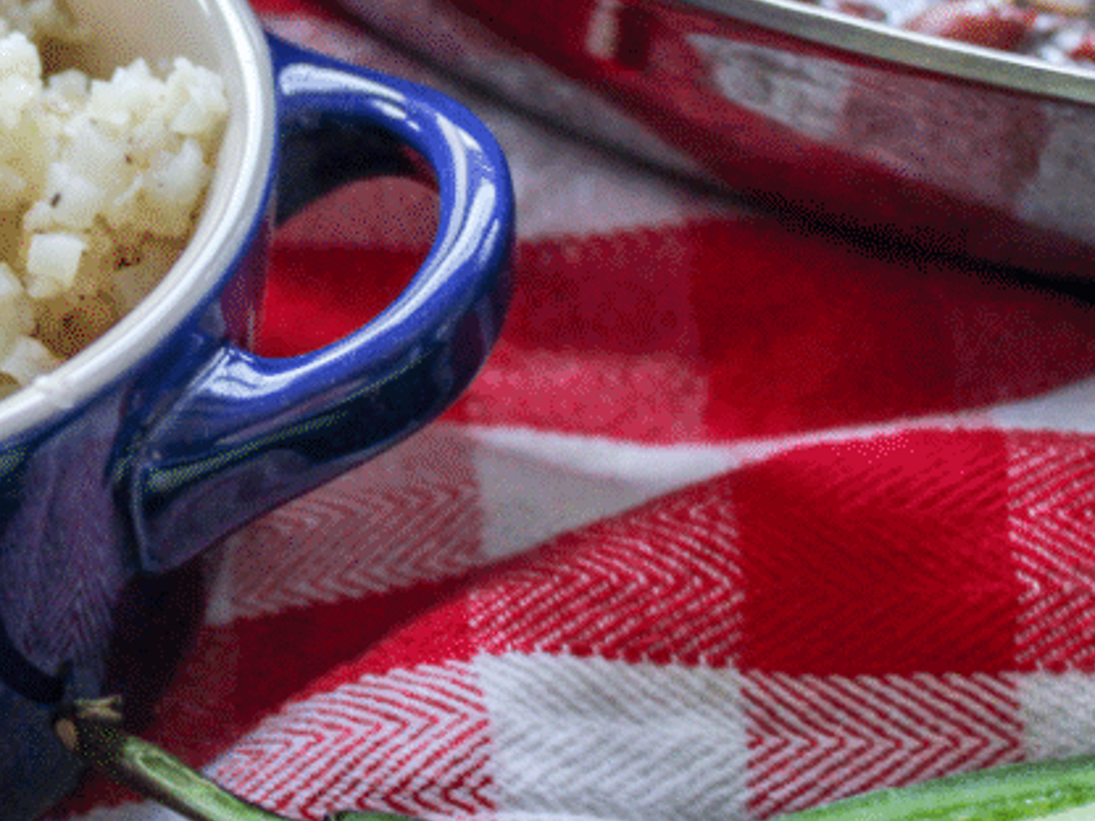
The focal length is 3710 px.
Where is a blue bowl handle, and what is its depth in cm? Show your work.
Pixel: (367, 367)
Edges: (161, 572), (459, 109)
Size in pixels = √((459 - 161)² + (572 - 109)²) = 551 px
Real size ≈ 4.5 cm
Depth = focal length × real size / size in pixels = 3710 × 4.5 / 551 = 30.3 cm
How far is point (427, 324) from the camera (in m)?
0.301
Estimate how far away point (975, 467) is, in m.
0.346
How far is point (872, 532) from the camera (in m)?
0.342
